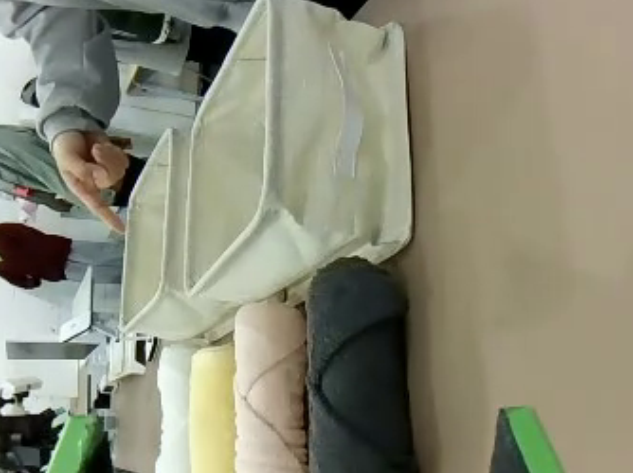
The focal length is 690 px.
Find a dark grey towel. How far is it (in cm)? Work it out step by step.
Pixel: (361, 437)
Opposite edges: (309, 396), (405, 392)
Size in the image = sqrt((405 - 309)^2 + (396 - 392)^2) = 96 px
Physical size ≈ 7.3 cm
Distance = focal length * physical size / size in the image = 690 * 7.3 / 96 = 52.5 cm
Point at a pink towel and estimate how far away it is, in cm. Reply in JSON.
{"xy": [271, 356], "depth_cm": 66.6}
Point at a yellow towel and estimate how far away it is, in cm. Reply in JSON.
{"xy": [213, 366], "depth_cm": 80.7}
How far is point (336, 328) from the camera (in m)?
0.51
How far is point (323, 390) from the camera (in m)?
0.51
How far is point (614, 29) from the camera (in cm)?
37.3
